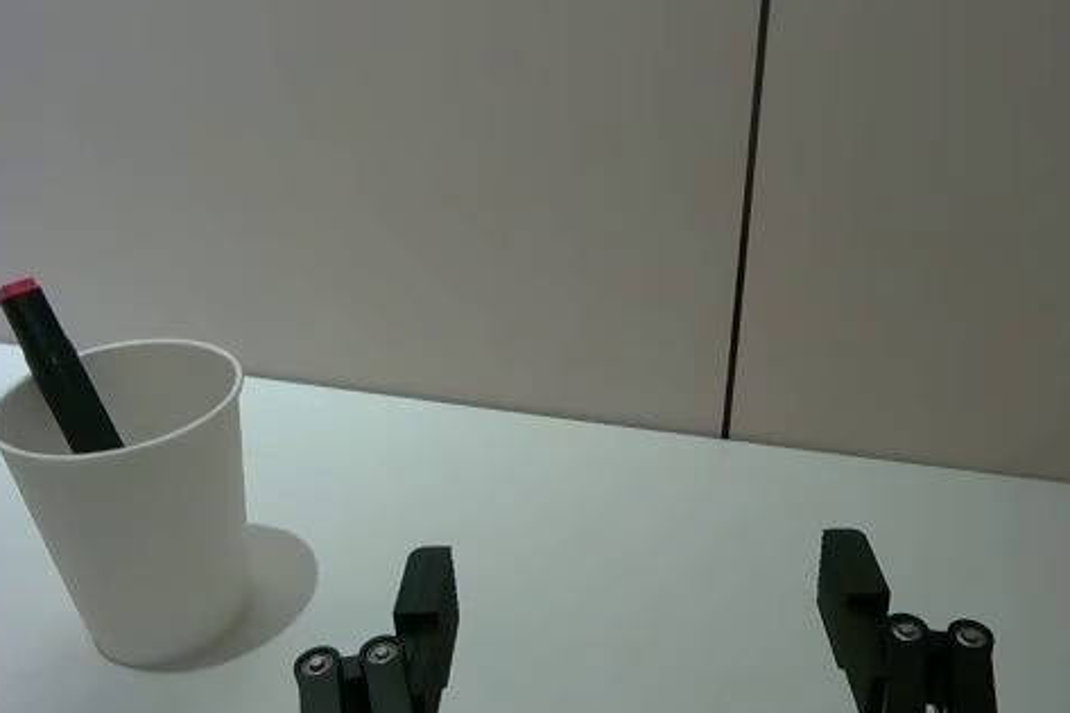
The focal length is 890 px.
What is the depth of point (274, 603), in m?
0.398
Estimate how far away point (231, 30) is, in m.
0.478
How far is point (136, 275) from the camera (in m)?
0.558
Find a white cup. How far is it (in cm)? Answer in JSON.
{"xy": [141, 519], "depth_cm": 32.4}
